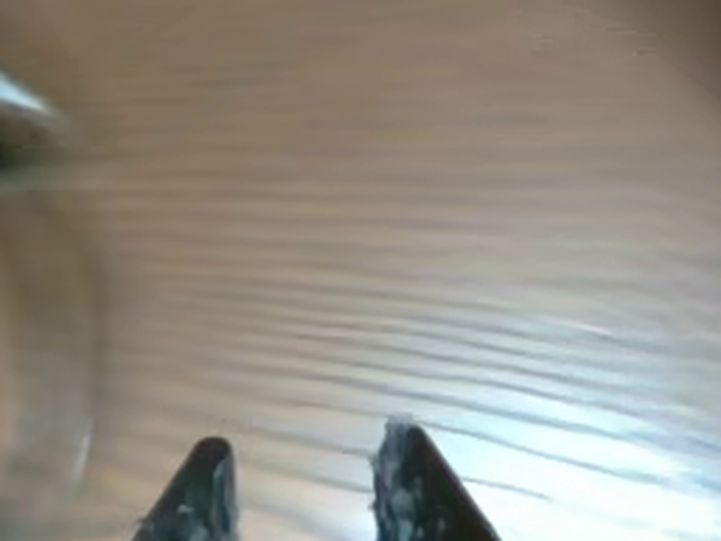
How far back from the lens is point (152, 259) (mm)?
around 225 mm
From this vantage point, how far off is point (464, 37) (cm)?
around 18.4 cm
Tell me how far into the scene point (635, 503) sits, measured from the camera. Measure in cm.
around 18.3 cm
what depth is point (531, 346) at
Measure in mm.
around 187 mm
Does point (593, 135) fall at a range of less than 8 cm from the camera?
no
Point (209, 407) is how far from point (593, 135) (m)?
around 0.111 m
